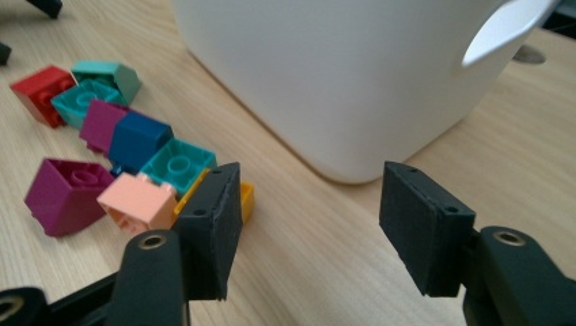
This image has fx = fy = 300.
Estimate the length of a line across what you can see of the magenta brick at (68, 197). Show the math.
True size ≈ 4.1 cm
Opposite edges: (65, 234), (71, 162)
Apparent size = √((71 - 65)² + (234 - 162)²) = 72 px
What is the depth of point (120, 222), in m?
0.161
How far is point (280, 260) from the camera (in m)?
0.163
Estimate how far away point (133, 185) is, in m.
0.153
